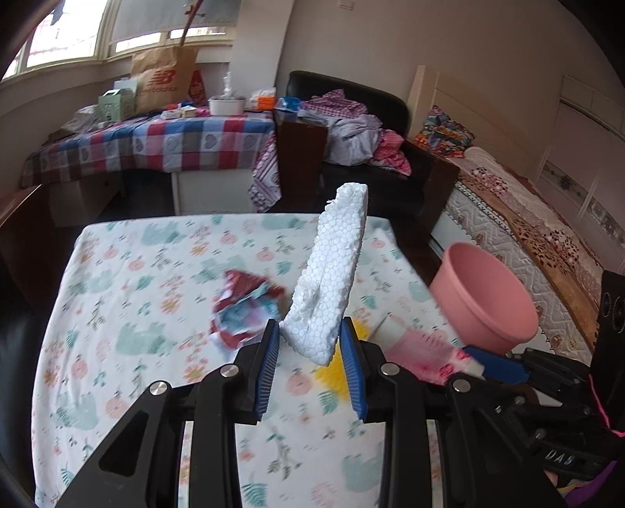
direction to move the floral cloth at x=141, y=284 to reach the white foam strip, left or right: right
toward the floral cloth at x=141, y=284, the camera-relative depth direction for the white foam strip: farther
